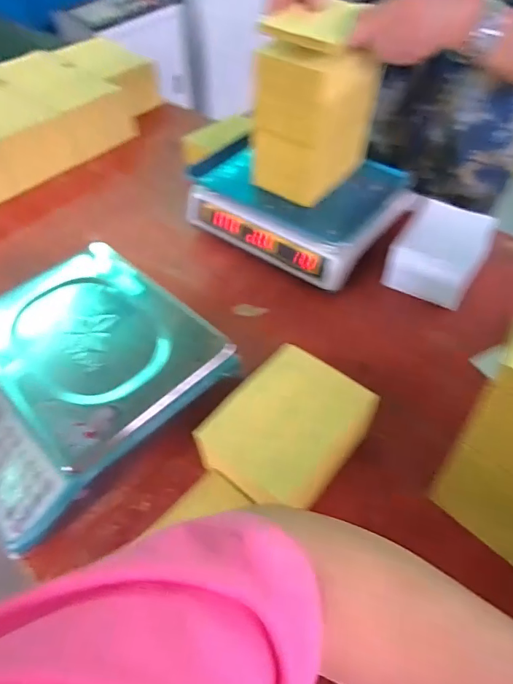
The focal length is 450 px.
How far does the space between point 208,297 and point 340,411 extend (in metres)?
0.33

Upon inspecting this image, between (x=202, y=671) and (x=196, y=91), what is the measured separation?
9.303 ft

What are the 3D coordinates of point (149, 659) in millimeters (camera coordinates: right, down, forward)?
(-37, 109, 157)

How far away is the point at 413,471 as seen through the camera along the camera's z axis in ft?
1.84

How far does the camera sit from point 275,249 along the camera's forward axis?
751mm

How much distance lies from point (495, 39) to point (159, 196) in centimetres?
60.2

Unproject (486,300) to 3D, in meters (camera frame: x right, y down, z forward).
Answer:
(0.367, -0.067, 0.727)

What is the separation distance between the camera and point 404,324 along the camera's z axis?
70.3cm

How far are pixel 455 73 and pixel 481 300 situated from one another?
43.9 cm

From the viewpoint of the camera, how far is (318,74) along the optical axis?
58.0 cm

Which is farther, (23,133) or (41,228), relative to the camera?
(23,133)

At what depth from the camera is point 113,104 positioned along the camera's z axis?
3.523 feet

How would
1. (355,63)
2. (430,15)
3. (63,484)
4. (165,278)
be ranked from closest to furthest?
(63,484)
(430,15)
(355,63)
(165,278)

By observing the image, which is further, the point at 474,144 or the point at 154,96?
the point at 154,96

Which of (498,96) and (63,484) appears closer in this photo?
(63,484)

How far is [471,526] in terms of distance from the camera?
1.651 feet

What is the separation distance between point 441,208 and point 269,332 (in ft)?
1.20

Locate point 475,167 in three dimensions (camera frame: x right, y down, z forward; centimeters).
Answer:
(44.6, -35.5, 92.6)

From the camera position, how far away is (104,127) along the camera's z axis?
3.544ft

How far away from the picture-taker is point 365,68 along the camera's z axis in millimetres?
634

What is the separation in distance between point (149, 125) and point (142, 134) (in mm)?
37

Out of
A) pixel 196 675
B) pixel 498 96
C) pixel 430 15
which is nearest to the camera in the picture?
pixel 196 675

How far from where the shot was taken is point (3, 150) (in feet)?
3.11
